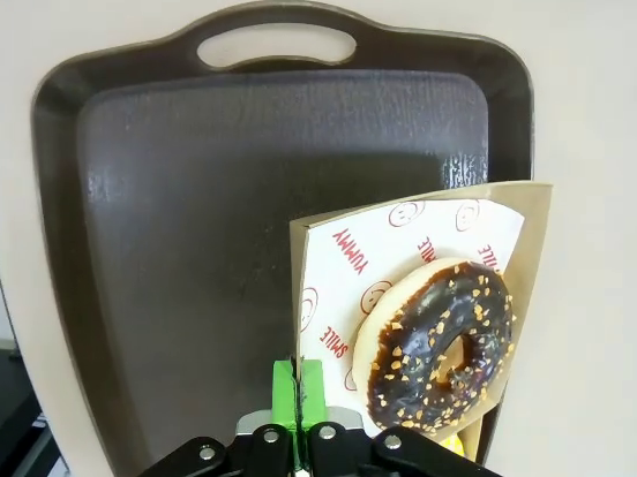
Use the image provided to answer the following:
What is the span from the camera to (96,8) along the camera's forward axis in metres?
0.204

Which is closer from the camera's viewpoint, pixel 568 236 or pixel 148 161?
pixel 148 161

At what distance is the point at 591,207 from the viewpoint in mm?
254

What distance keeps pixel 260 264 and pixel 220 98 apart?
9.9 centimetres

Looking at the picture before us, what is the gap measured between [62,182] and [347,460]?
0.718 feet

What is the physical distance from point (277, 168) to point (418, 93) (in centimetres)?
9.2

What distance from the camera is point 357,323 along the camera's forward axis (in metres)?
0.162

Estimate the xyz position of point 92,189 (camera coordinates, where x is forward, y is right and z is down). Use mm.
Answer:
(229, -137, -31)

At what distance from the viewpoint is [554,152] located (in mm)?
243

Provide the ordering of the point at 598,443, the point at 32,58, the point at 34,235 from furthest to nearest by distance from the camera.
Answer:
the point at 598,443 > the point at 34,235 > the point at 32,58

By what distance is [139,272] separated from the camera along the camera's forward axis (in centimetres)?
24.2

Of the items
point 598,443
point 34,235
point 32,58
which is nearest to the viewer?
point 32,58

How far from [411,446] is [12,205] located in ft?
0.909

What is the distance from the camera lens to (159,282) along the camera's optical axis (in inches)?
9.64

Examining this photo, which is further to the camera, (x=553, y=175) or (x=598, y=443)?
(x=598, y=443)

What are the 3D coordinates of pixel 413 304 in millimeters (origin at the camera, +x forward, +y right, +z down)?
(154, 36, 25)

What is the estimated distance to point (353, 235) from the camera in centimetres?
14.8

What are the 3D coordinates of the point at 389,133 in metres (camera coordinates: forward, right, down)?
(0.231, 0.040, -0.060)

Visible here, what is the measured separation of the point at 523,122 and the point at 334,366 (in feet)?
0.552

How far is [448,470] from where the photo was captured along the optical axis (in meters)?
0.086

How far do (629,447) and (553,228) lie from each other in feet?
1.018

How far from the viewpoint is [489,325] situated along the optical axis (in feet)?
0.564
